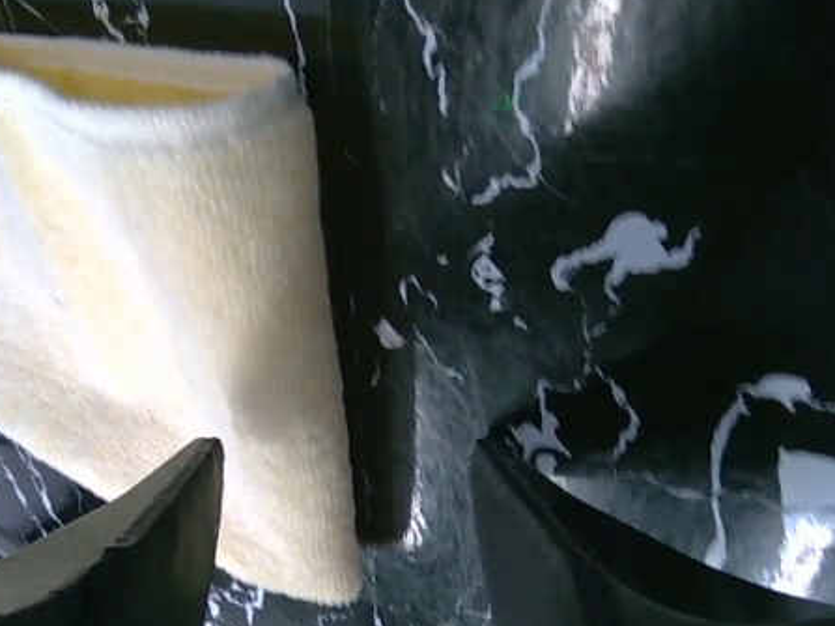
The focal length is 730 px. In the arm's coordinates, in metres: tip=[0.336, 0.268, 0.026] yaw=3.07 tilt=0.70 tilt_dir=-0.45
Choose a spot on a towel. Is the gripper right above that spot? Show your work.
Towel: pixel (68, 227)
Where the gripper would land: (396, 407)
Gap right in the image: about -0.067 m
Gap up in the image: about 0.035 m
Image right, in the arm's axes = (cos(yaw), sin(yaw)) = (cos(3.07), sin(3.07)) = (-0.997, 0.072)
Image up, in the arm's axes = (-sin(yaw), cos(yaw)) = (-0.072, -0.997)
Move = gap right * image right + gap up * image up = -0.067 * (-0.997, 0.072) + 0.035 * (-0.072, -0.997) = (0.064, -0.040) m
Target = tip + move = (0.336, 0.268) + (0.064, -0.040) = (0.400, 0.228) m
Length of the move = sqrt(0.064^2 + (-0.040)^2) = 0.075 m
Lined up (within 0.02 m)? 0.075 >= 0.02, so no
